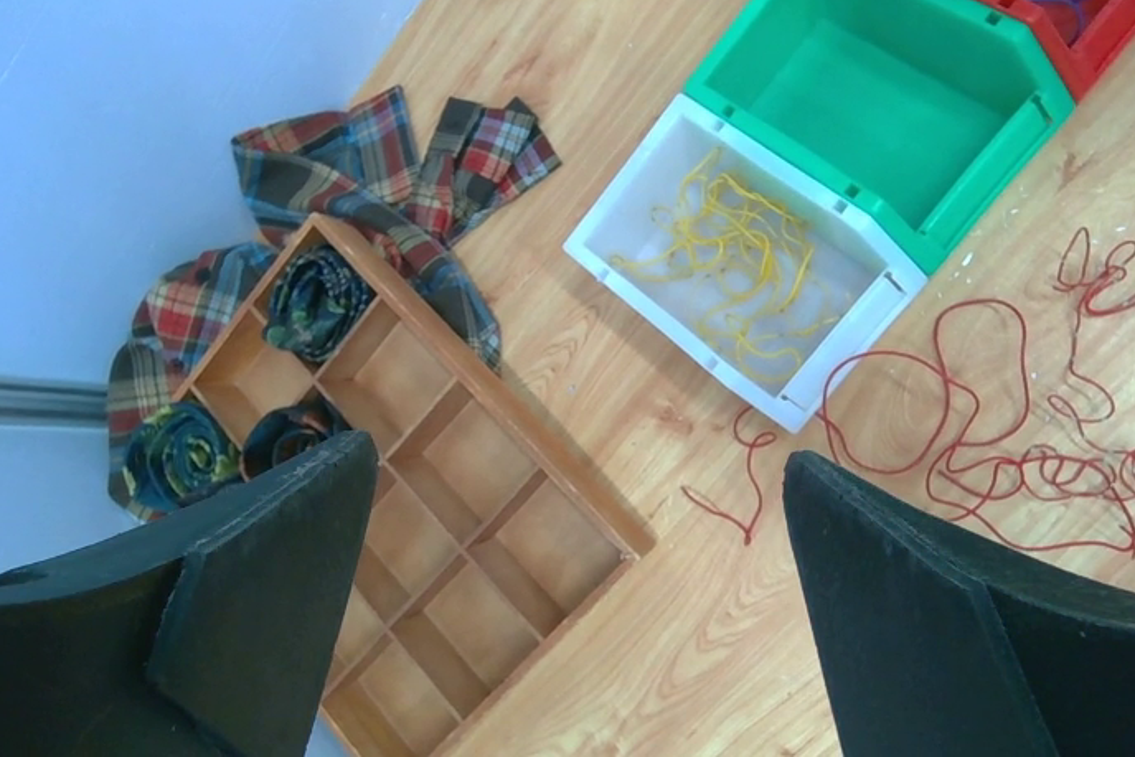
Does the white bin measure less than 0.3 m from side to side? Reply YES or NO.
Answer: YES
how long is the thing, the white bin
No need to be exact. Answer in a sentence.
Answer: The longest visible dimension of the white bin is 0.18 m.
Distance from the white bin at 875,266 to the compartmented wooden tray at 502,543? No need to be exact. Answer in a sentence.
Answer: distance from the compartmented wooden tray at 502,543 to the white bin at 875,266 is roughly 0.32 m
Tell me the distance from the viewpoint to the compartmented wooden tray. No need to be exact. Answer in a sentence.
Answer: The compartmented wooden tray lies at roughly 0.52 m from the camera.
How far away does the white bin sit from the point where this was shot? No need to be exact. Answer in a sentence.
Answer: The distance from the camera to the white bin comes out to 0.42 m.
